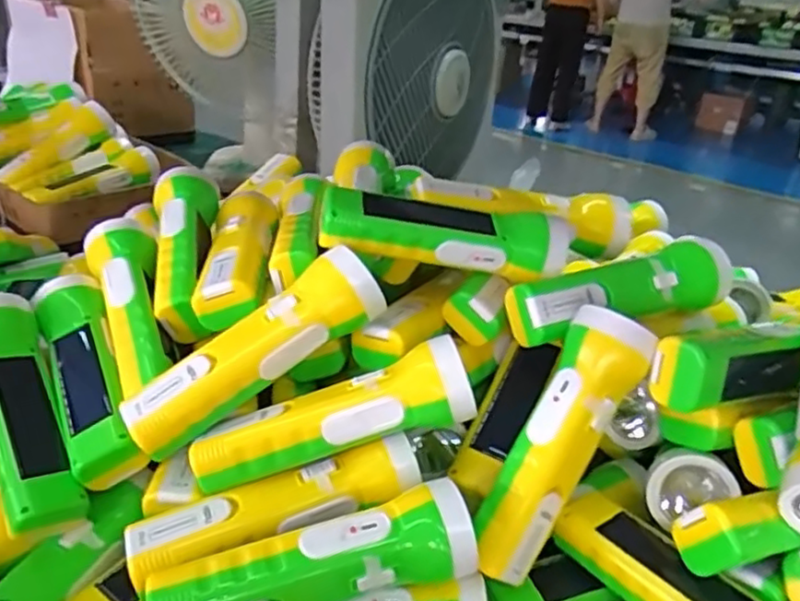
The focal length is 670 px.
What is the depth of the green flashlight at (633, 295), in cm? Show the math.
Endpoints: (510, 326), (731, 263)
Physical span ~ 15.9 cm
Apparent span = sqrt((731 - 510)**2 + (326 - 263)**2) = 230 px
Distance from the camera = focal length * physical span / apparent span = 670 * 15.9 / 230 = 46.3 cm
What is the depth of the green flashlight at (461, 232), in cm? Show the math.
Endpoints: (319, 218), (568, 252)
Physical span ~ 17.1 cm
Apparent span = sqrt((568 - 319)**2 + (252 - 218)**2) = 251 px
Distance from the camera = focal length * physical span / apparent span = 670 * 17.1 / 251 = 45.6 cm
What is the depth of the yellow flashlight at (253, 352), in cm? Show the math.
Endpoints: (128, 433), (369, 269)
Physical span ~ 17.8 cm
Apparent span = sqrt((369 - 128)**2 + (433 - 269)**2) = 292 px
Distance from the camera = focal length * physical span / apparent span = 670 * 17.8 / 292 = 40.8 cm
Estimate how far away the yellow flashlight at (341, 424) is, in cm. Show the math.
Endpoints: (190, 460), (492, 358)
Physical span ~ 18.8 cm
Apparent span = sqrt((492 - 190)**2 + (460 - 358)**2) = 319 px
Distance from the camera = focal length * physical span / apparent span = 670 * 18.8 / 319 = 39.5 cm
